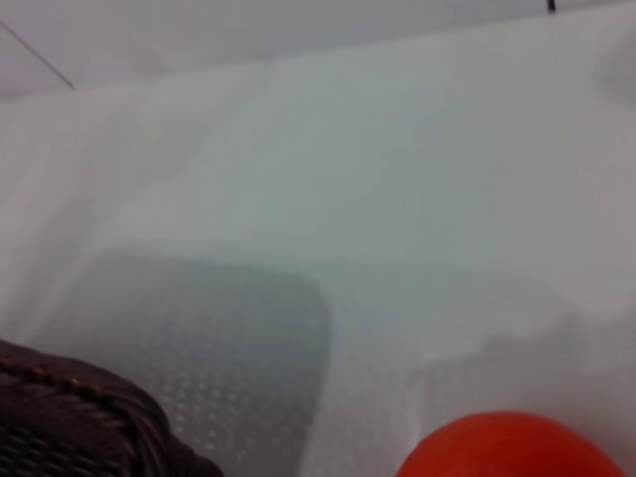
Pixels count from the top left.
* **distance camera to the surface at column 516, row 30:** 36.9 cm
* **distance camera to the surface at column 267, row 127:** 42.9 cm
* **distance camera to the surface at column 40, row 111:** 58.2 cm
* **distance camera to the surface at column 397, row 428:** 29.2 cm
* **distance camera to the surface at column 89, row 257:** 45.2 cm
